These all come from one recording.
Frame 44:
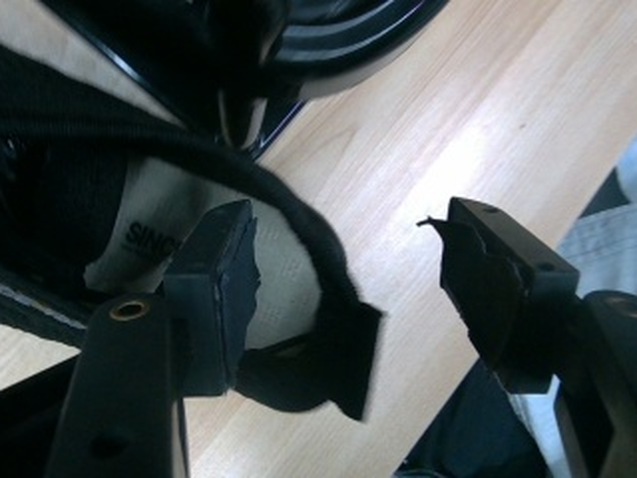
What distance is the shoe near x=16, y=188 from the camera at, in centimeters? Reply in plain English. Looks like 15.9 cm.
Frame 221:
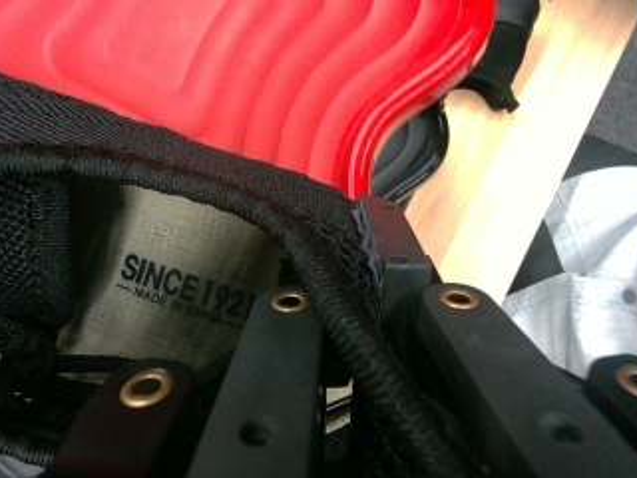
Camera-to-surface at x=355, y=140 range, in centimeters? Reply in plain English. 24.5 cm from the camera.
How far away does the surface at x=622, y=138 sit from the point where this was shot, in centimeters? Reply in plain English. Roughly 110.7 cm from the viewpoint.
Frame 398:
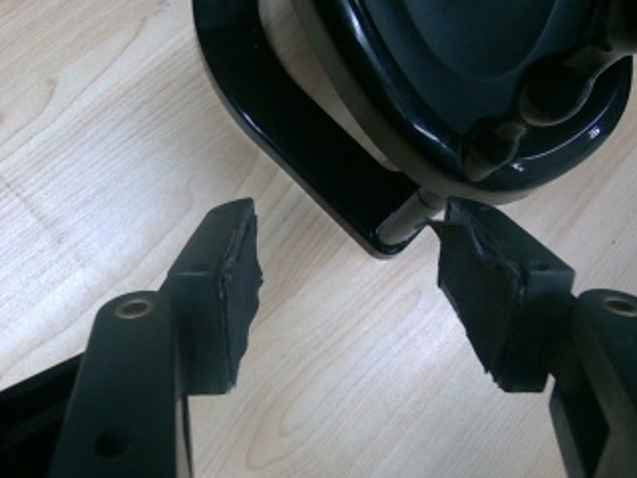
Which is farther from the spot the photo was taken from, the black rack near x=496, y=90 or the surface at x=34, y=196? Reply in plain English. The surface at x=34, y=196 is more distant.
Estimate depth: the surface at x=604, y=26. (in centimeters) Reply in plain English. The camera is 8.2 cm from the surface at x=604, y=26.
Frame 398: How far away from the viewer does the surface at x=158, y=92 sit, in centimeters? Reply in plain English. 24.6 cm from the camera.
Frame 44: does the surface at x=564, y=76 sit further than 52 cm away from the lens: No.
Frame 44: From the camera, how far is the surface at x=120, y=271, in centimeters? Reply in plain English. The camera is 18.4 cm from the surface at x=120, y=271.
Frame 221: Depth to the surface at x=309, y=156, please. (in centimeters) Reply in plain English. Depth: 24.9 cm.
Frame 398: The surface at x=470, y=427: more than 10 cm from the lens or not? Yes.
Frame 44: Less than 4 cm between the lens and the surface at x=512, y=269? No.
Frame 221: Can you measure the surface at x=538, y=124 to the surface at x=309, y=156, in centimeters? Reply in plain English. About 40.7 cm apart.
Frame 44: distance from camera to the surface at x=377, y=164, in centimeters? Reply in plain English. About 21.4 cm from the camera.
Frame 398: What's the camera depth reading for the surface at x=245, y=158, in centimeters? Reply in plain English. 24.4 cm.
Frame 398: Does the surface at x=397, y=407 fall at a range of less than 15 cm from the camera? No.
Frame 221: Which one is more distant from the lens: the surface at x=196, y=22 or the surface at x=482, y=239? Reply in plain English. It would be the surface at x=482, y=239.
